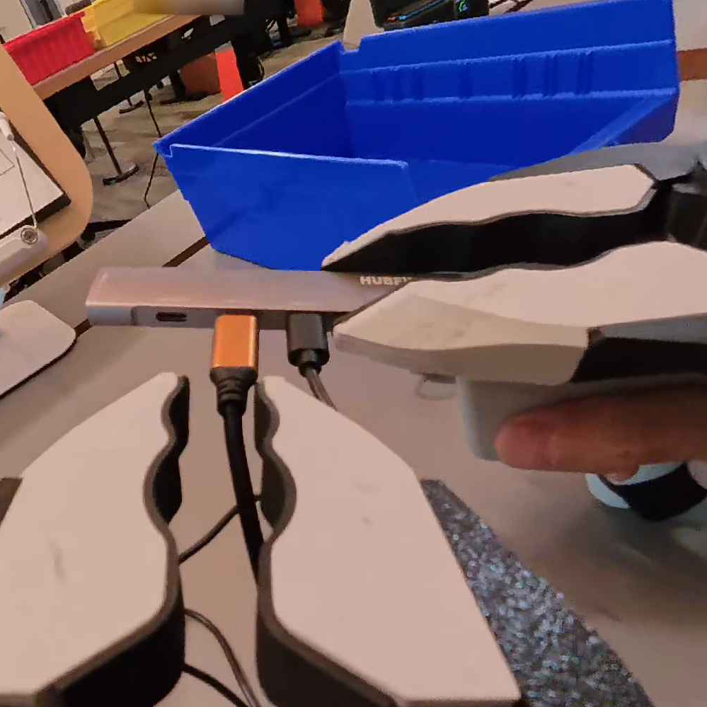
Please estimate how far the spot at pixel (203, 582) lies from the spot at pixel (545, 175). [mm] 203 millimetres
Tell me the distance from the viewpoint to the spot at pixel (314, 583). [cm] 7.3 centimetres
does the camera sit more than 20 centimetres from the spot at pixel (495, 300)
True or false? false
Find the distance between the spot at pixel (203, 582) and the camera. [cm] 24.2 centimetres
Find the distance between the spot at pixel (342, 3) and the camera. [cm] 517.5 centimetres
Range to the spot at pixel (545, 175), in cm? 19.2 centimetres
